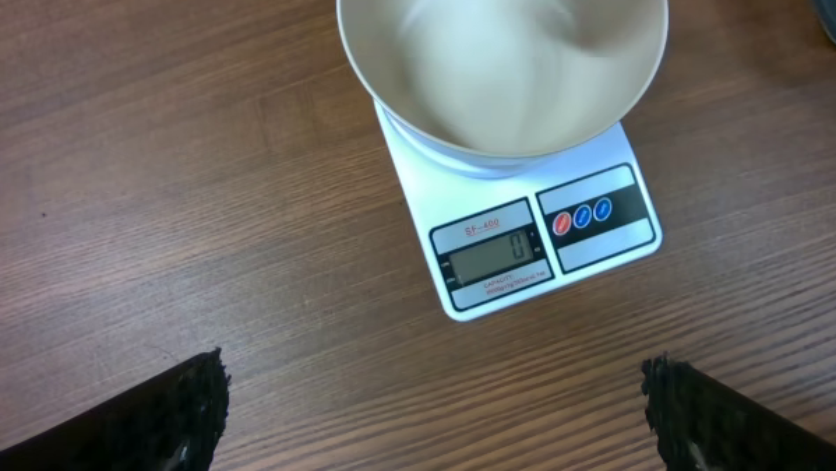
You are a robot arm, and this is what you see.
> How far is the red button from where the fingertips are? Roughly is fine.
214 millimetres.
> The display right of the gripper?
Yes.
> L/R offset to the scale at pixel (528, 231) from the tips? Roughly is fine.
52 millimetres right.
> how far forward must the claw go to be level with the display
Roughly is fine.
180 millimetres.
